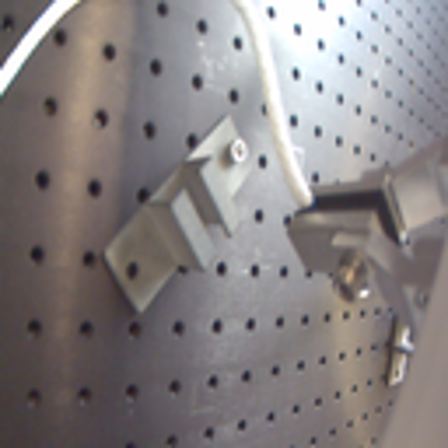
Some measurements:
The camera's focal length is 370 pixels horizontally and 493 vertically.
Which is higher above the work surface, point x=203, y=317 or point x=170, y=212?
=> Point x=170, y=212
